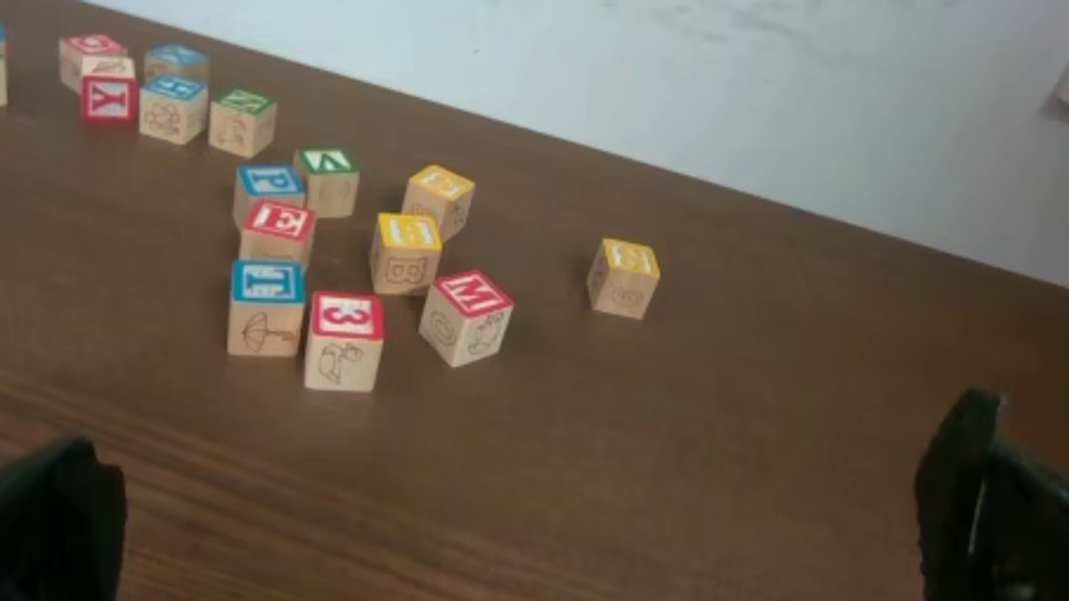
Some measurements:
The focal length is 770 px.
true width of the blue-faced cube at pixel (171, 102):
39 mm
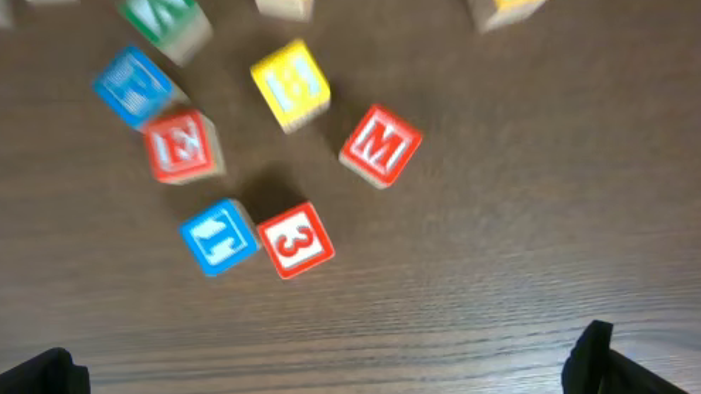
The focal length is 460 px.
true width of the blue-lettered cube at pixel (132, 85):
35 mm
